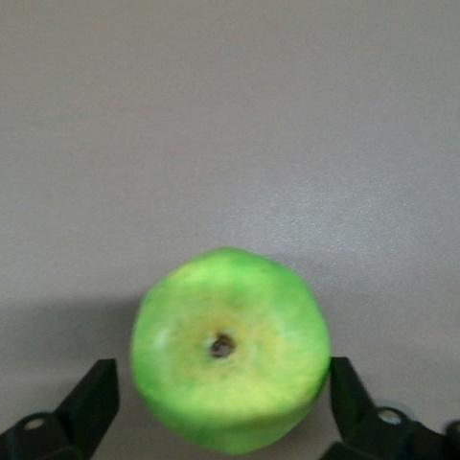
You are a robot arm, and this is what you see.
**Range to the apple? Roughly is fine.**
It's 12cm away.

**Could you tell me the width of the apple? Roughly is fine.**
Around 7cm across.

